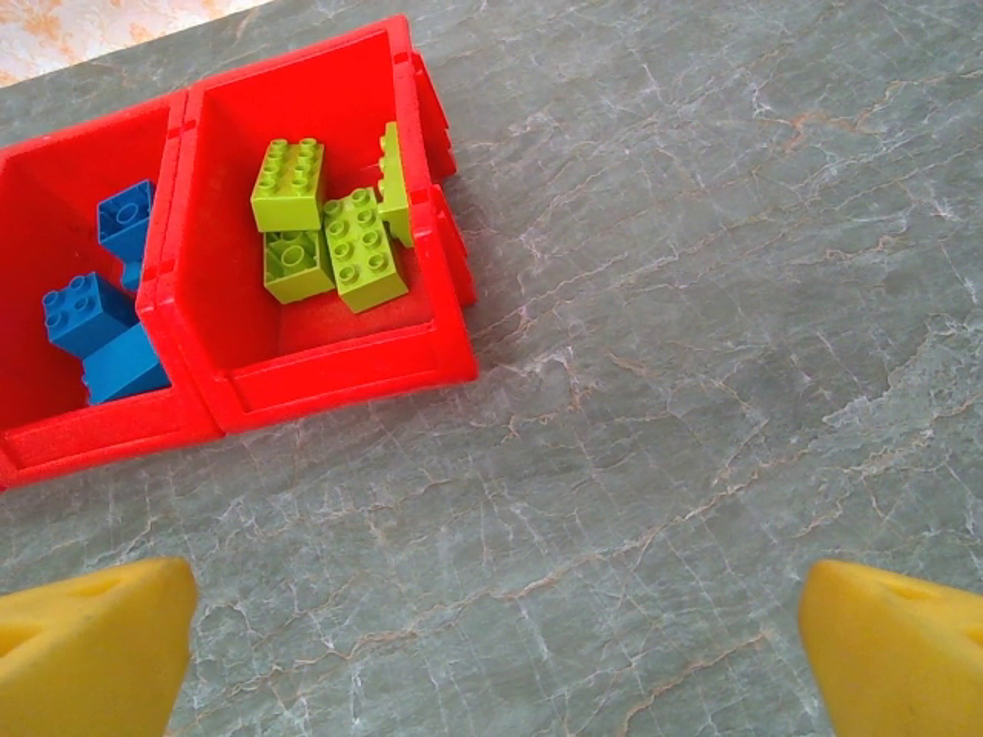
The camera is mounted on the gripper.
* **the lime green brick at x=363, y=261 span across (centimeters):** 3.0
